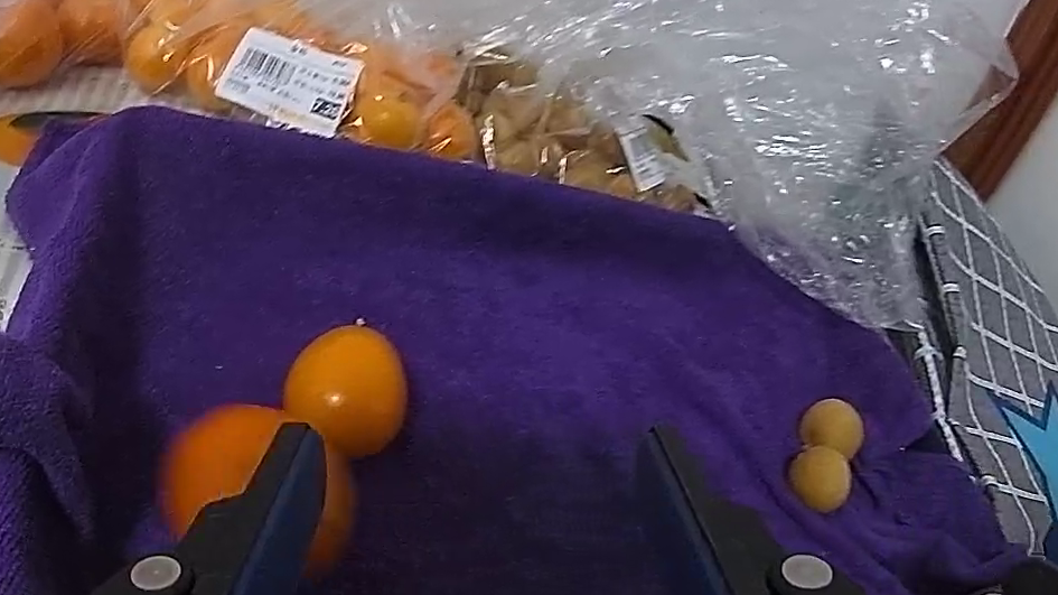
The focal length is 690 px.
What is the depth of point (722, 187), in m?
0.31
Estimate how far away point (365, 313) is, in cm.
22.5
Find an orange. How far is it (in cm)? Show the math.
Location: (345, 382)
Endpoints: (302, 349), (401, 424)
Size in the image = √((401 - 302)² + (424 - 349)²) = 124 px
True size ≈ 3.2 cm
Distance from the camera = focal length × true size / size in the image = 690 × 3.2 / 124 = 17.8 cm
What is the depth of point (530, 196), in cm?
26.8
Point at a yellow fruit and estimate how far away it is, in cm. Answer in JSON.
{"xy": [830, 422], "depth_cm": 24.6}
